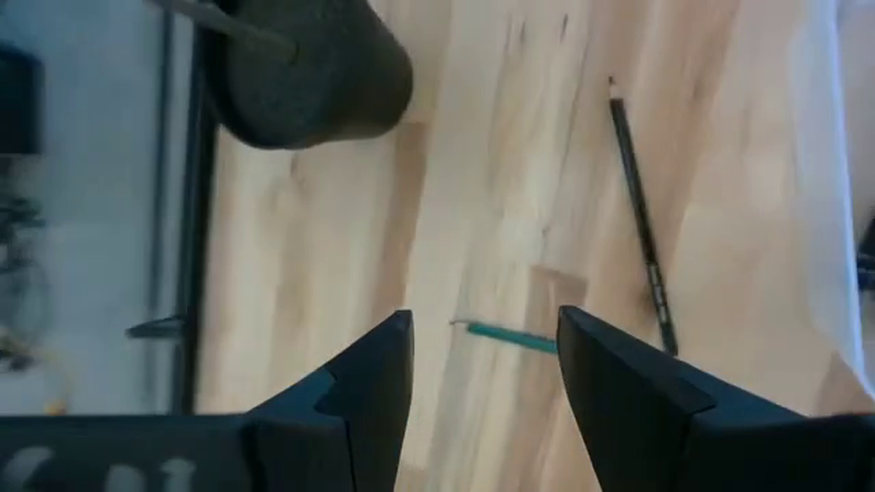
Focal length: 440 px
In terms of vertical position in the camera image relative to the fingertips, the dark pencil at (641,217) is further up.
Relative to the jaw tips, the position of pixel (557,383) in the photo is lower.
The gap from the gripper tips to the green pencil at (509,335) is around 22.1 cm.
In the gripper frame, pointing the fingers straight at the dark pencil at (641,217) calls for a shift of 11.5 cm to the right and 2.0 cm down.
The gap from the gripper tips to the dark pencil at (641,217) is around 20.7 cm.
